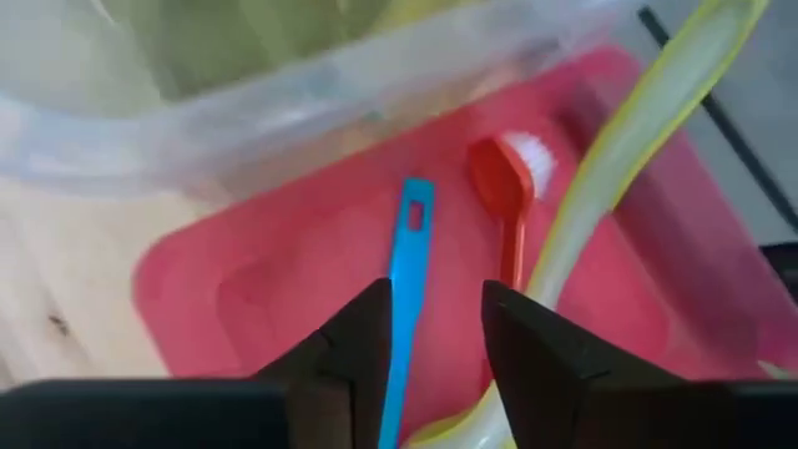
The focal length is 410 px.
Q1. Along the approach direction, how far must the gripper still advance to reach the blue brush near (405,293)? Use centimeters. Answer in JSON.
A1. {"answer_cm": 8.7}

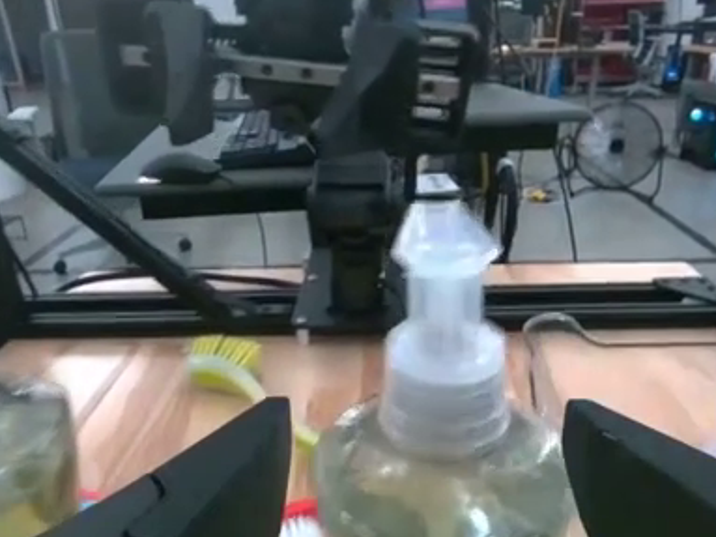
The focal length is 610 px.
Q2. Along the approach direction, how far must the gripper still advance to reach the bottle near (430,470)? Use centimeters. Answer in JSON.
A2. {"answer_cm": 1.8}

